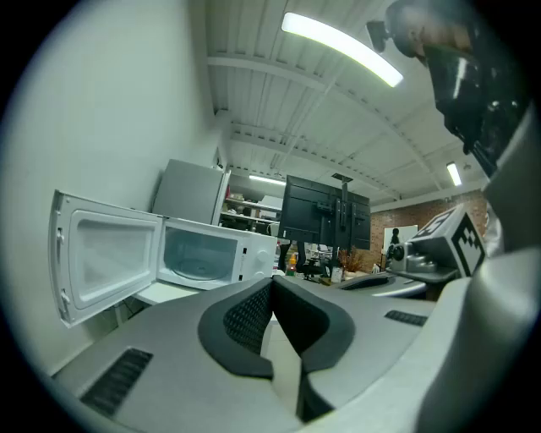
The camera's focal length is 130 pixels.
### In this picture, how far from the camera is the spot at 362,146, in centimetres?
215 cm.

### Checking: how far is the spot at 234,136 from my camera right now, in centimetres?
245 cm.

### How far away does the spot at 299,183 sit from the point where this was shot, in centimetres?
141 cm.

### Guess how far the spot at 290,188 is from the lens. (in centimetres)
138 cm.

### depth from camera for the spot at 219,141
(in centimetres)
179 cm.

